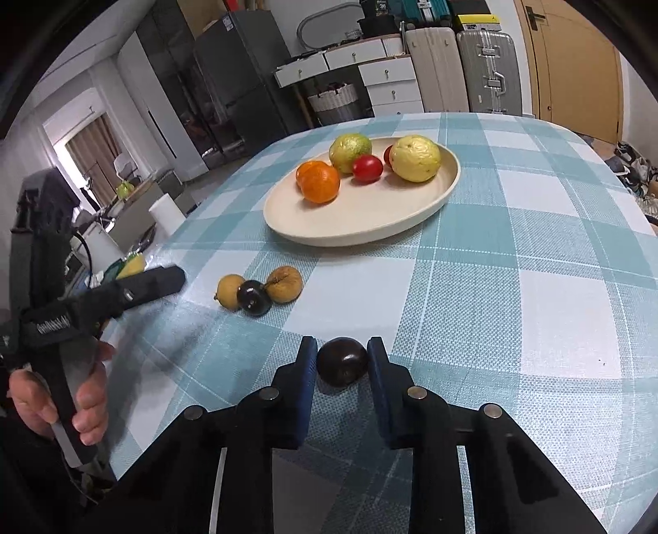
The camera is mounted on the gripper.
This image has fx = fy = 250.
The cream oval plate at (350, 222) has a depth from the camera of eight inches.
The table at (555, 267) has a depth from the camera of five inches.
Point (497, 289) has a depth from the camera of five inches.
